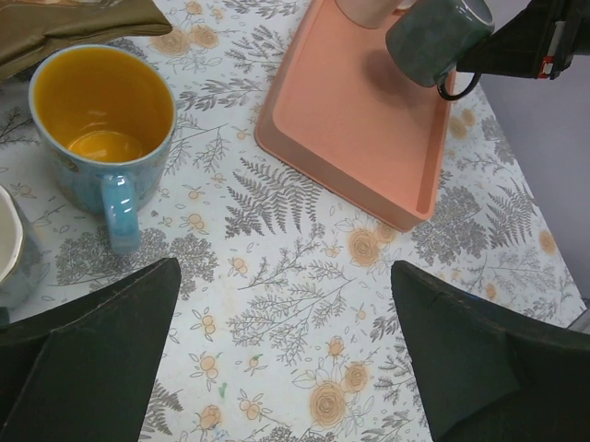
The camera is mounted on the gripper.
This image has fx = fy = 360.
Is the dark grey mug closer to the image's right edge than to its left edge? yes
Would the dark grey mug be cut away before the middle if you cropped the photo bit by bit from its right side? yes
